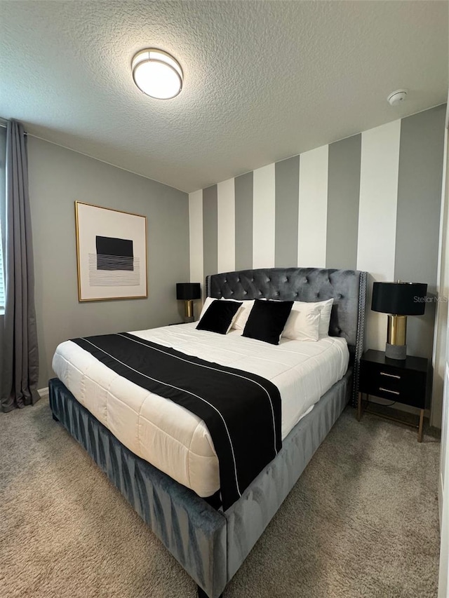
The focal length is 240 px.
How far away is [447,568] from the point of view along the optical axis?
2.36 ft

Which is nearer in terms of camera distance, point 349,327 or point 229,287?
point 349,327

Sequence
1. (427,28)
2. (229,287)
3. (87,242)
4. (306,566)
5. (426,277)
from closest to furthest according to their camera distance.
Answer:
(306,566), (427,28), (426,277), (87,242), (229,287)

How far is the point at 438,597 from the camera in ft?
2.71

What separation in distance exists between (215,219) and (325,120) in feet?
6.31

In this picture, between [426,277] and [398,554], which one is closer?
[398,554]

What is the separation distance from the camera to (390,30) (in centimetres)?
142

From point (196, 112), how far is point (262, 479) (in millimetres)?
2711

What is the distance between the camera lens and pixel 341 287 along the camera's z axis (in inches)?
97.9

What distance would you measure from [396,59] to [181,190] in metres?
2.99

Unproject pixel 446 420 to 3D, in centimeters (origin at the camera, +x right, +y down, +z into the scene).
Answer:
(109, 60, 117)

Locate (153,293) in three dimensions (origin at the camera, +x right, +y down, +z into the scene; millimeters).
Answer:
(-1079, -86, 3654)

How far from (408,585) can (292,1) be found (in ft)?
9.31

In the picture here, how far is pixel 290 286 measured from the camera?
2869mm

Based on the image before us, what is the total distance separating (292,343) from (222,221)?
7.45 ft

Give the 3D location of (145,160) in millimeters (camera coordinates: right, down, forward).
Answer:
(-986, -1726, 2982)

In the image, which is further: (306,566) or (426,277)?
(426,277)

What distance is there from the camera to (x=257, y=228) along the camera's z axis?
3.27 metres

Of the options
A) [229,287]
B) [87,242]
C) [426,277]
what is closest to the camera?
[426,277]

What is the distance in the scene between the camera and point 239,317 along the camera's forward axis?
2791mm

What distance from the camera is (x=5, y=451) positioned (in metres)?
1.80

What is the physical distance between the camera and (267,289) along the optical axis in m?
3.08

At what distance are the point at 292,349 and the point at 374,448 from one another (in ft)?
3.07
